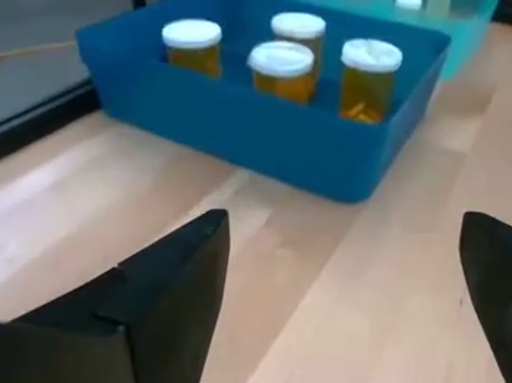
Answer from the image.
### Distance from the jaw tips to the dark blue tray at (x=325, y=154) along the approach axis, in cm? Round it.
18

### Is the pointing axis of your fingers within 2 centimeters of the white cap at (x=367, y=54)?
no

### Can you tell how far the white cap at (x=367, y=54) is from the camera, in cm? Round it.
35

### Is the closest approach of the TCP's axis to the dark blue tray at (x=325, y=154) within 2.6 centimeters?
no

